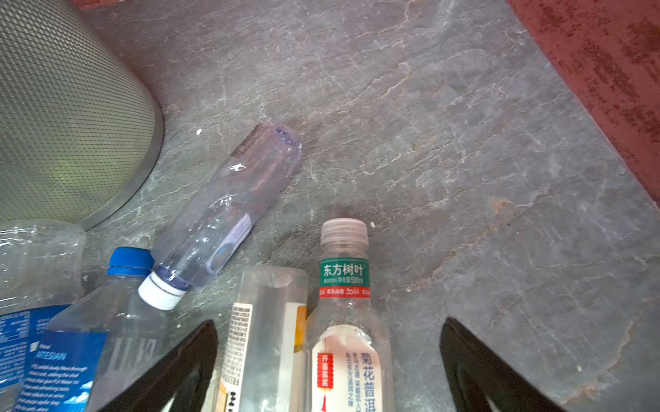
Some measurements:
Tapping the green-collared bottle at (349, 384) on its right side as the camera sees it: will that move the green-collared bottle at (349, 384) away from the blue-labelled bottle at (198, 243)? no
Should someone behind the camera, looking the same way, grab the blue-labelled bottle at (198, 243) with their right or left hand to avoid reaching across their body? left
